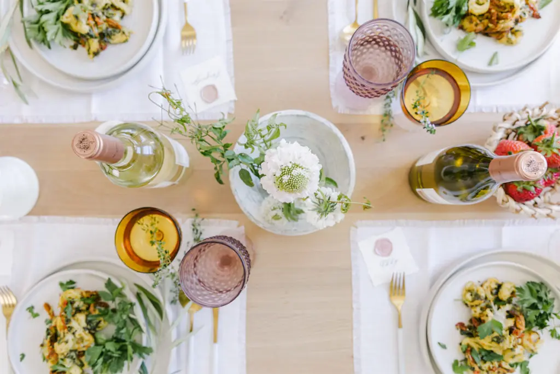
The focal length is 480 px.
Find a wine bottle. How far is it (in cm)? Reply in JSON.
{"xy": [470, 173], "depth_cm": 59.1}
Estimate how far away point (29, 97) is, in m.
0.68
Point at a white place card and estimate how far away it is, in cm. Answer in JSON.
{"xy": [387, 255], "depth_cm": 66.6}
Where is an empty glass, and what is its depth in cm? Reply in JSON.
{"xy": [377, 59], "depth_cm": 64.4}
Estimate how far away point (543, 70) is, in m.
0.67
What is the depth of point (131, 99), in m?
0.67
